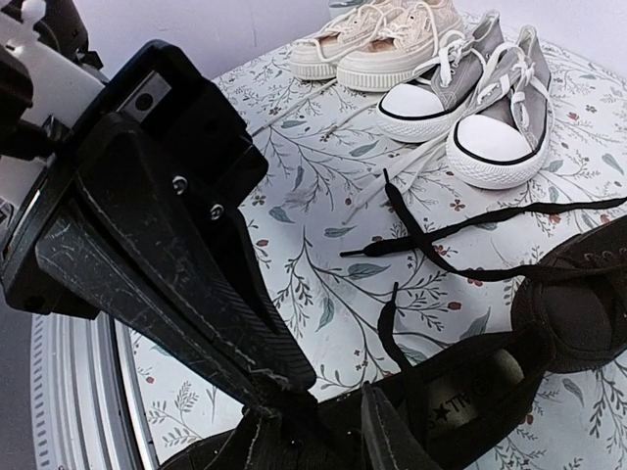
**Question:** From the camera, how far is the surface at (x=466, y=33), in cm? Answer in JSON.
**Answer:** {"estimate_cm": 32.6}

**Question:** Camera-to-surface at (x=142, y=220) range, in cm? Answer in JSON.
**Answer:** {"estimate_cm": 7.2}

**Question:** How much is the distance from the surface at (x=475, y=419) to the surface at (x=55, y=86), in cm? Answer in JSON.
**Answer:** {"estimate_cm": 20.1}

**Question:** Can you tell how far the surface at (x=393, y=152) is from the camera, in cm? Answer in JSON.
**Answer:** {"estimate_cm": 32.0}

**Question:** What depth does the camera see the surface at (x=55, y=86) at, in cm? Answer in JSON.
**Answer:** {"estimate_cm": 7.2}

